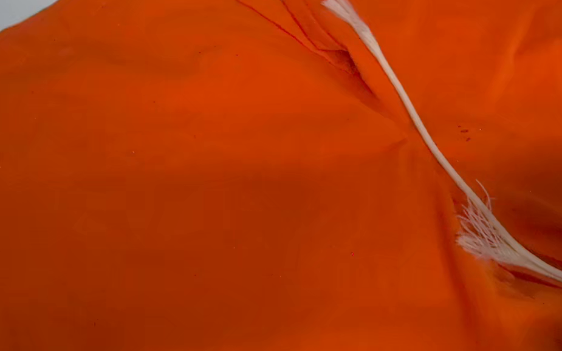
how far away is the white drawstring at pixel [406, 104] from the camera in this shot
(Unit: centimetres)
30.1 centimetres
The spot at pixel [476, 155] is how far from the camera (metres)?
0.289 metres
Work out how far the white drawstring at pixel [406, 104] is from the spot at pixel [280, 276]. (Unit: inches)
5.9 inches
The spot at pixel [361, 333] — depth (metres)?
0.242 metres
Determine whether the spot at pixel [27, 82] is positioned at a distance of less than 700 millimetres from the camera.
yes
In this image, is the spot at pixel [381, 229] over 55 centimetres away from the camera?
no
